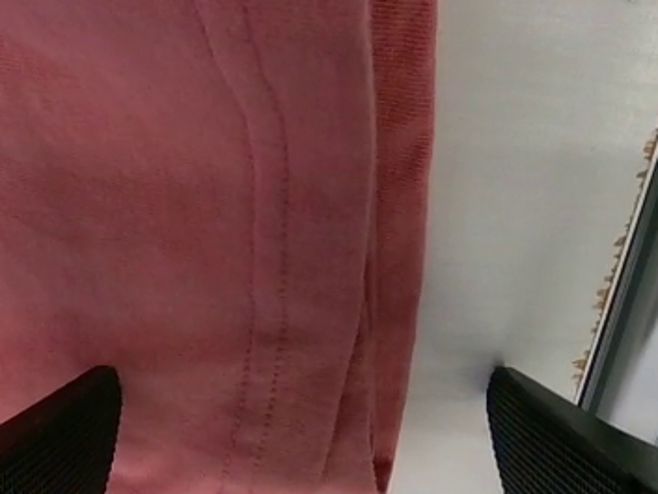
How far does the spot at x=472, y=384 lie from the point of view of this shot? -> ~14.9 centimetres
what depth is the spot at x=157, y=101 at -> ~10.8 centimetres
Tell me how far into the scene the spot at x=604, y=196 sits, measured from the camera. -> ~11.8 centimetres
